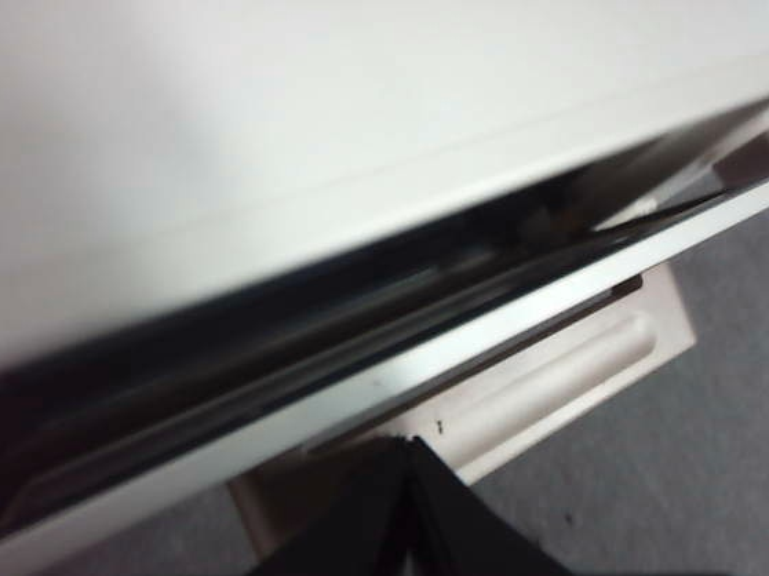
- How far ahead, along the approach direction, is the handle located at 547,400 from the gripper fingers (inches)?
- Still 1 inch.
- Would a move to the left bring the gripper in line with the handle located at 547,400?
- Nope.
